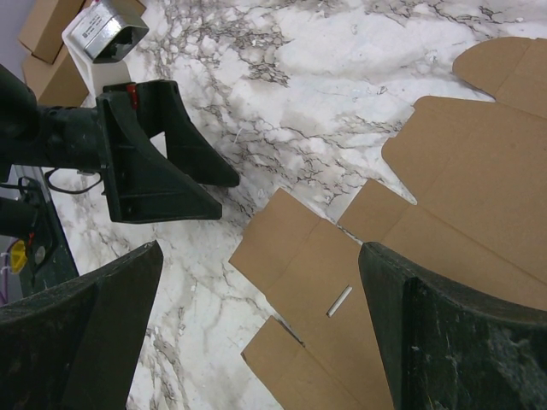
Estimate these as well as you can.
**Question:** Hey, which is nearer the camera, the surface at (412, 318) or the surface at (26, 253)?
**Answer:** The surface at (412, 318)

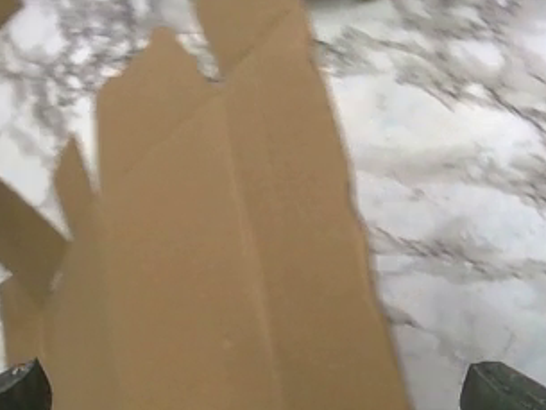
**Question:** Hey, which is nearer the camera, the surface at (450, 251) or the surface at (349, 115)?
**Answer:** The surface at (450, 251)

